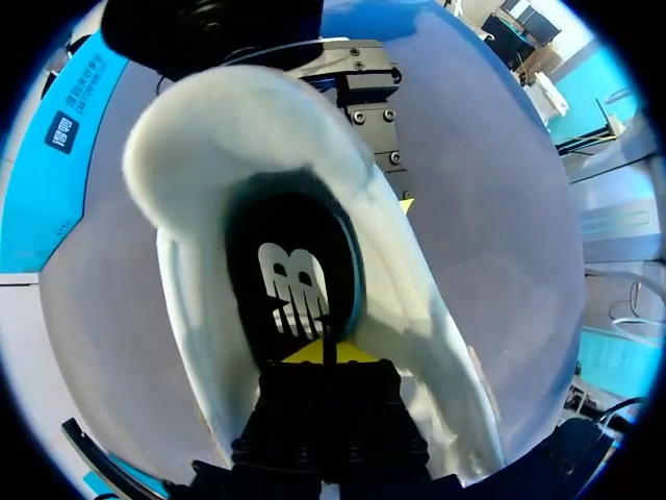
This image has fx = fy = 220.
Input: Given the spot at pixel (x=431, y=266) and the spot at pixel (x=323, y=83), return the one farther from the camera.
Output: spot at pixel (x=431, y=266)
Input: How far off is the spot at pixel (x=168, y=350) from whoever took this picture in millimetres? Just the number.
Output: 132
Input: Under 100 mm from the camera, the spot at pixel (x=511, y=301)?
Output: No
Input: Tell me the distance between the camera and the spot at pixel (x=500, y=323). Report lengths in millimetres. Just the number.
Output: 145
Input: What distance separates the spot at pixel (x=503, y=368) from the camera in millimetres? Just the number.
Output: 144
